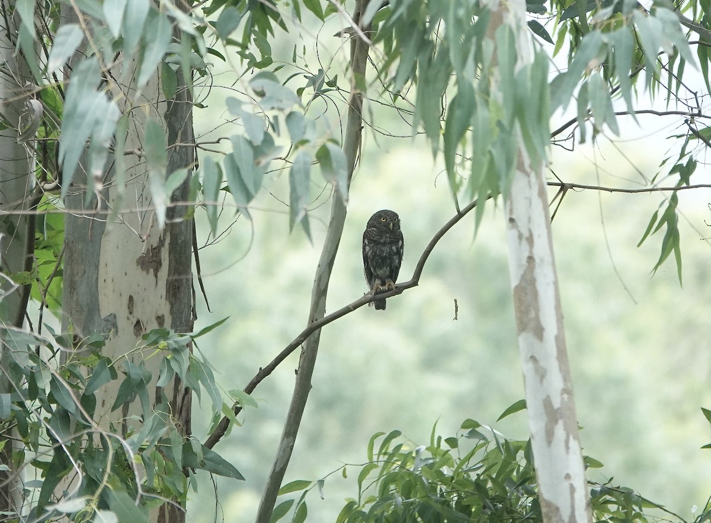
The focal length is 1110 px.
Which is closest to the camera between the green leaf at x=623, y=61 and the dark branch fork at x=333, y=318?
That's the green leaf.
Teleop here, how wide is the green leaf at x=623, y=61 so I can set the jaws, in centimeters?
I'd put it at 2.4 centimeters.
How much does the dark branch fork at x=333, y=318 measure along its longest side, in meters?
I'd guess 0.779 meters.
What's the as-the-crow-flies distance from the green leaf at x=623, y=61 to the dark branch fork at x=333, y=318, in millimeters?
They're about 904 millimeters apart.
